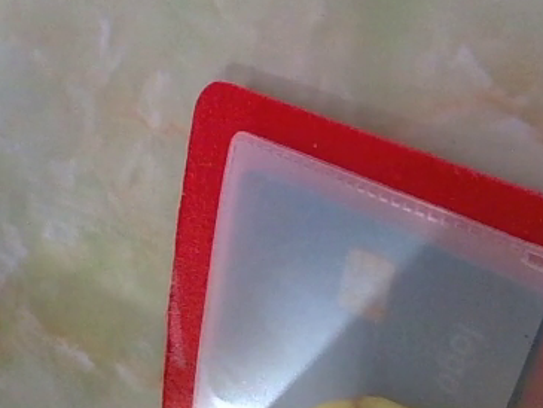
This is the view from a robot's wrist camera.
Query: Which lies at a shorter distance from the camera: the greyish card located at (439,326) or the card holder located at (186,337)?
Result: The greyish card
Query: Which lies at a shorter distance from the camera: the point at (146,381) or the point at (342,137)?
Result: The point at (342,137)
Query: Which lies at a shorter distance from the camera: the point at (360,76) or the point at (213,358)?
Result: The point at (360,76)
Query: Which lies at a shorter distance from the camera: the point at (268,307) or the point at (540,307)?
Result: The point at (540,307)
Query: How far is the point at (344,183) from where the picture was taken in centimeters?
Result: 9.1 centimeters
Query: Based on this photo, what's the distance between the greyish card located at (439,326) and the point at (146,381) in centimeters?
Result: 8.1 centimeters
